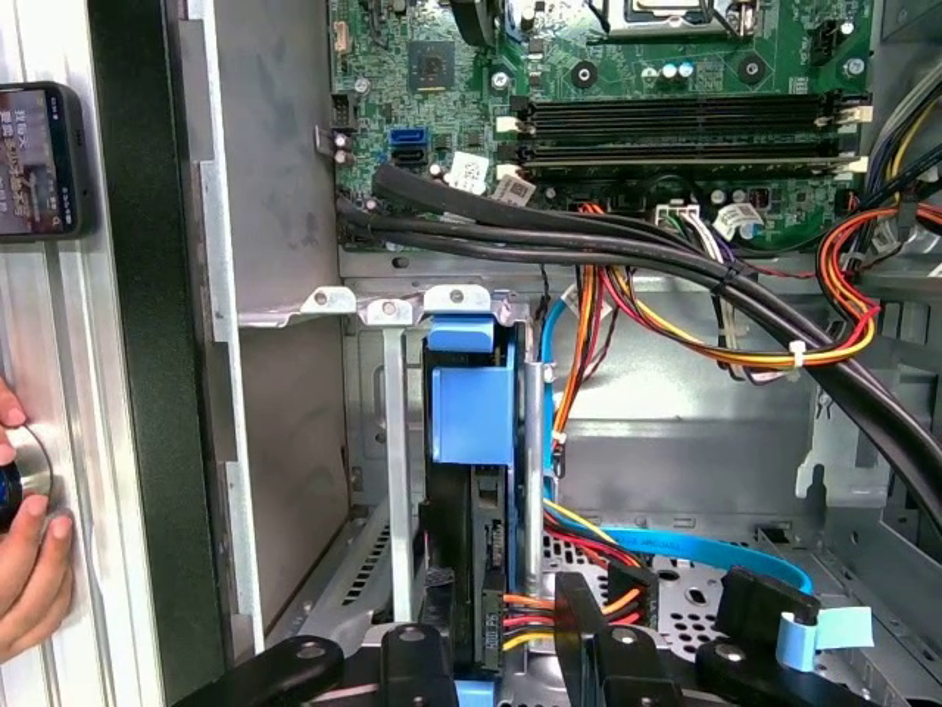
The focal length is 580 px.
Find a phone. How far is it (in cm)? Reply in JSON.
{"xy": [44, 180], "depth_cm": 30.9}
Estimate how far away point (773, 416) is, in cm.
30.3
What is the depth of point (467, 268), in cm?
29.9
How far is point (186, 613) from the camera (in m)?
0.155
